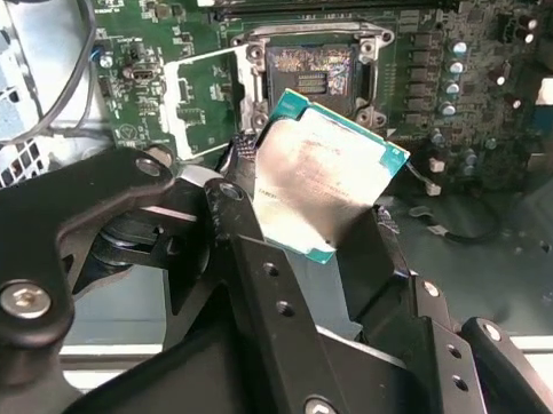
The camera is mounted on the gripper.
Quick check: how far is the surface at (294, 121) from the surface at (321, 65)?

17.7 cm.

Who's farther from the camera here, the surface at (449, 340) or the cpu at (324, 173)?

The cpu at (324, 173).

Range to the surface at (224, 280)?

8.8 cm.

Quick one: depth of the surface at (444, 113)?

30.7 cm.

